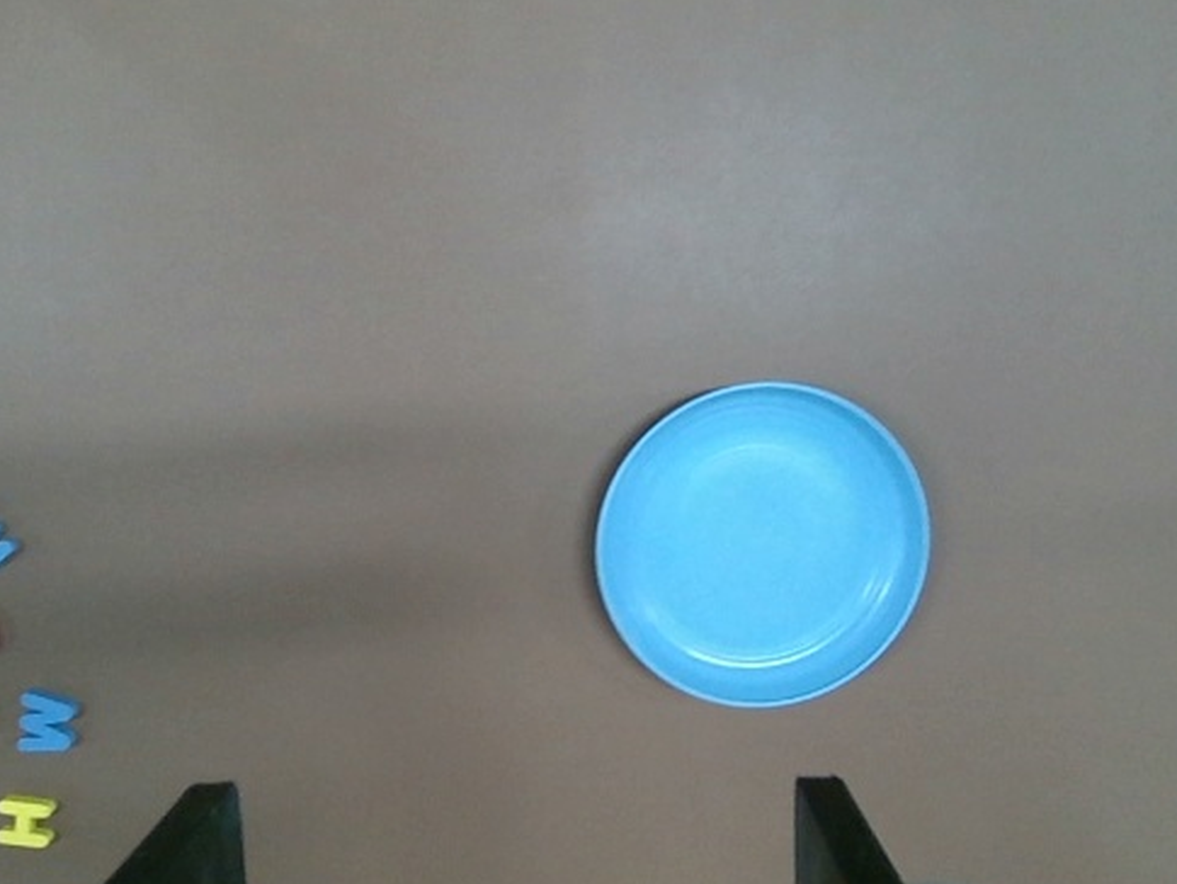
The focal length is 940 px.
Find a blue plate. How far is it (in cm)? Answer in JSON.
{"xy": [763, 518], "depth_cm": 56.9}
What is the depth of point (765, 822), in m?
0.605
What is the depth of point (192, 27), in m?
0.520
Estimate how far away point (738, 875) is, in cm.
61.0
